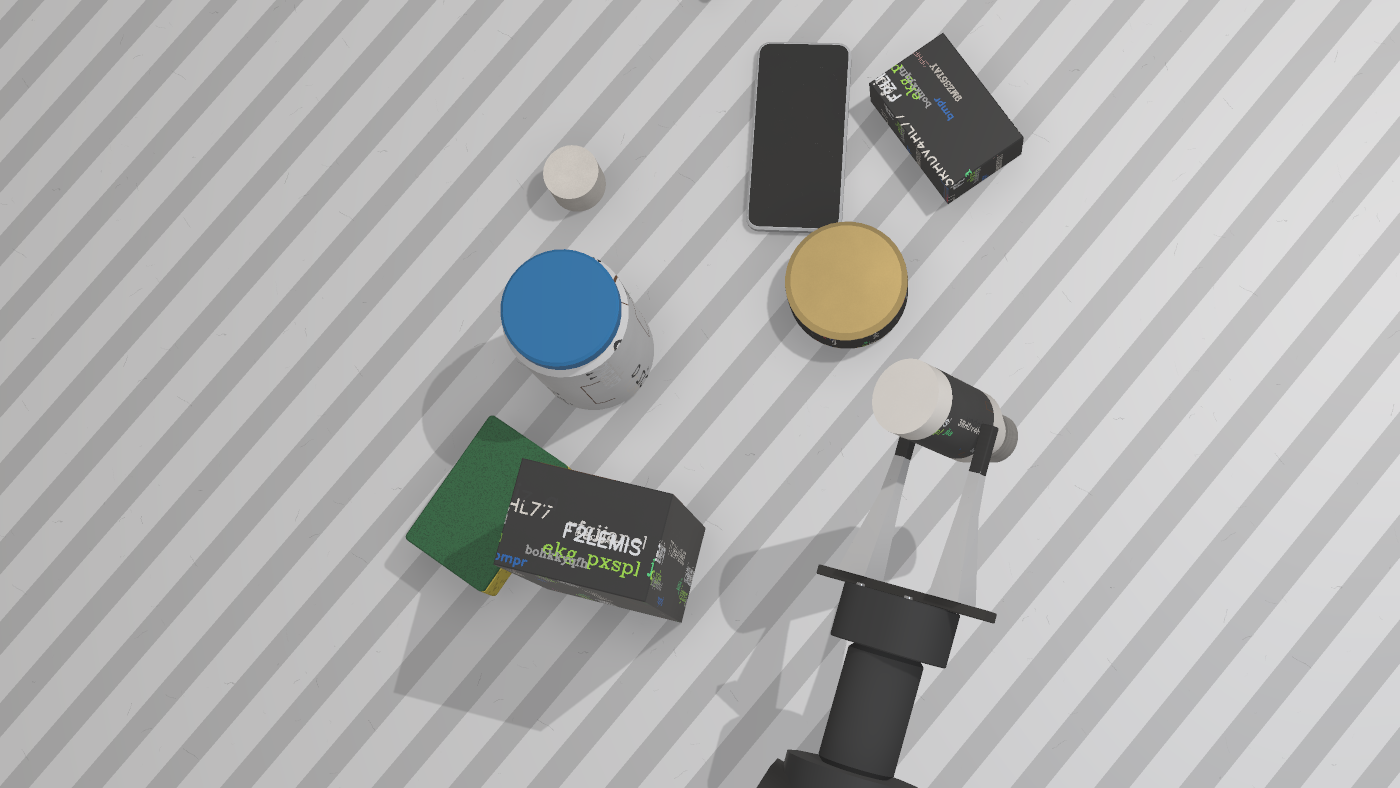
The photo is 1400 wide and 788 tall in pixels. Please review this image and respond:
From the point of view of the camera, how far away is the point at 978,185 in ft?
4.26

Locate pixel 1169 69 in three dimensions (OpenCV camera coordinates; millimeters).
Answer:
(334, -231, 1298)

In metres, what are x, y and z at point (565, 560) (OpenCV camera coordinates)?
(-0.082, 0.101, 1.112)

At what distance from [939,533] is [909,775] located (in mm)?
164

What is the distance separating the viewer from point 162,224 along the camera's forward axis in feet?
4.49

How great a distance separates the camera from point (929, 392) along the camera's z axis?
1.03m

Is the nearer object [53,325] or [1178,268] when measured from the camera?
[1178,268]

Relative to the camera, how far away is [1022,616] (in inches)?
48.61

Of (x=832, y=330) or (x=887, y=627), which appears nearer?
(x=887, y=627)

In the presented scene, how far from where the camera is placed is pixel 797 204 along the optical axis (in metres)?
1.30

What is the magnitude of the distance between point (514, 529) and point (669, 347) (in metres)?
0.23

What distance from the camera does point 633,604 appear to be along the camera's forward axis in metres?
1.17

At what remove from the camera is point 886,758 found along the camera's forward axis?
1.04 meters

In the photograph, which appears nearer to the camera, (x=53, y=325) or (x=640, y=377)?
(x=640, y=377)

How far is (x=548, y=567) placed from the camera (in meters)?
1.11

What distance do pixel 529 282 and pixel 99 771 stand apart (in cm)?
47.7

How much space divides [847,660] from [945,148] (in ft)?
1.30

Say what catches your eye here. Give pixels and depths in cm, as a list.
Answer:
- box (601, 540): 111.2 cm
- sponge (476, 505): 125.5 cm
